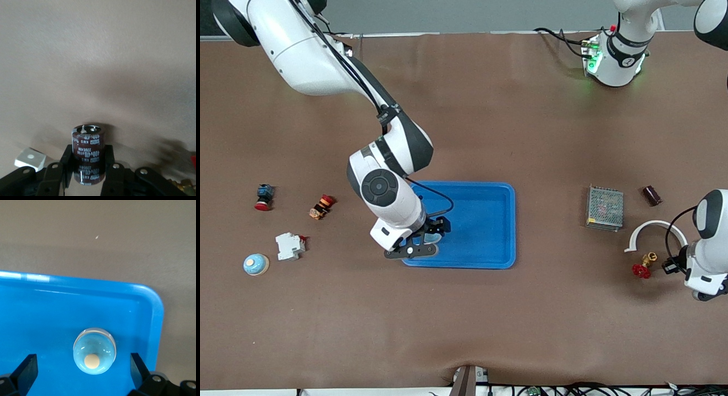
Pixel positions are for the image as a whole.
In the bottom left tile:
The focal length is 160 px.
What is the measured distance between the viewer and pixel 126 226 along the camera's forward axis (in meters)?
0.224

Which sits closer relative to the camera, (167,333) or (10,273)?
(10,273)

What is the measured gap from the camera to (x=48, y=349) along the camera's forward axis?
0.252m

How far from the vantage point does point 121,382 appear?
0.247 meters

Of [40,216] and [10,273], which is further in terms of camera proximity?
[40,216]

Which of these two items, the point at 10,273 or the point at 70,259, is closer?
the point at 10,273

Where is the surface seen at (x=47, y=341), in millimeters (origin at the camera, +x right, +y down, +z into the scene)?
(-81, 70, 251)

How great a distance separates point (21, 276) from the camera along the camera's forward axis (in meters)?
0.210

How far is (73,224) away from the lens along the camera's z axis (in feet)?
0.756

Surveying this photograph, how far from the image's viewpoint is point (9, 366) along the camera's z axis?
0.861 feet

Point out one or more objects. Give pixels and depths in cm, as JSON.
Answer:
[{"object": "blue bell", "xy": [94, 351], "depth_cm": 20.6}]

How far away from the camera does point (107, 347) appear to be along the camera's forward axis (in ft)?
0.701

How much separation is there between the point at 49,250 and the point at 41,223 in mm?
43

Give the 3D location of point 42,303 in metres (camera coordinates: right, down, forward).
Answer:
(-0.087, 0.009, 0.245)

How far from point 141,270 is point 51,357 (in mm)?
195

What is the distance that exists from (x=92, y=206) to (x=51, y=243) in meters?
0.081

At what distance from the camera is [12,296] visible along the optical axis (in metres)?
0.249

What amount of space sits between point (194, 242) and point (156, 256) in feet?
0.174
